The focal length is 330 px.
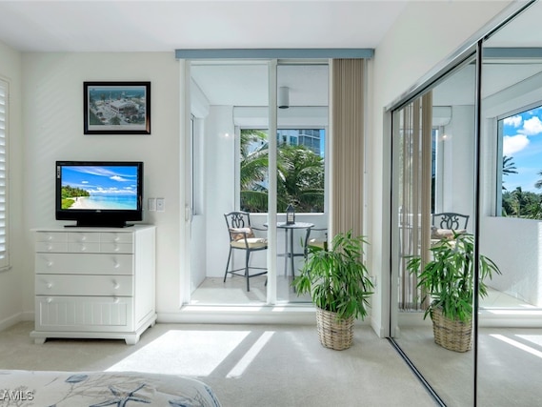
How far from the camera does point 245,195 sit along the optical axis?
132 inches

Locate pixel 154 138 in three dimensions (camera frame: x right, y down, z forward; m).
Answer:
(-1.11, -0.62, 3.17)

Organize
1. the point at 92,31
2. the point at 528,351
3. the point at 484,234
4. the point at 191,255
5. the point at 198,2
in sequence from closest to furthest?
the point at 528,351
the point at 484,234
the point at 198,2
the point at 92,31
the point at 191,255

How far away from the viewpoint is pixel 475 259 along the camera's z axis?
5.38 ft

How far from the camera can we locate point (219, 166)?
3.39m

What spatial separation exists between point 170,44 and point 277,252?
7.17ft

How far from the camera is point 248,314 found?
10.4 ft

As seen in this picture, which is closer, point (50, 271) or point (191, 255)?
point (50, 271)

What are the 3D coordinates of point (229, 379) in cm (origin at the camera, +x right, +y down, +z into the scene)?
(-28, 117, 219)

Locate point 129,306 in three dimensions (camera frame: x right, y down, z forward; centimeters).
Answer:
(-116, 84, 270)

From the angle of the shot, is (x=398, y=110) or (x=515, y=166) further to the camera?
(x=398, y=110)

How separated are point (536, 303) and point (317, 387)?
4.47ft

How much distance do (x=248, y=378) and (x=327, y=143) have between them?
217 centimetres

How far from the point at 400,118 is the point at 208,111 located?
6.13 feet

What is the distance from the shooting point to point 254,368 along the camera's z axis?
2.33 m

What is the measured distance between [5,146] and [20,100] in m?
0.50

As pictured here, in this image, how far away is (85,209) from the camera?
9.67 ft

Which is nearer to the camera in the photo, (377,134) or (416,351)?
(416,351)

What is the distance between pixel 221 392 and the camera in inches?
80.9

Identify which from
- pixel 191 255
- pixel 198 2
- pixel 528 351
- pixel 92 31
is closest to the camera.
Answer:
pixel 528 351

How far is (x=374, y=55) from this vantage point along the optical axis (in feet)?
10.0

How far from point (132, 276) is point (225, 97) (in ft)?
6.33

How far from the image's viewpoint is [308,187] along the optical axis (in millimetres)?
3289
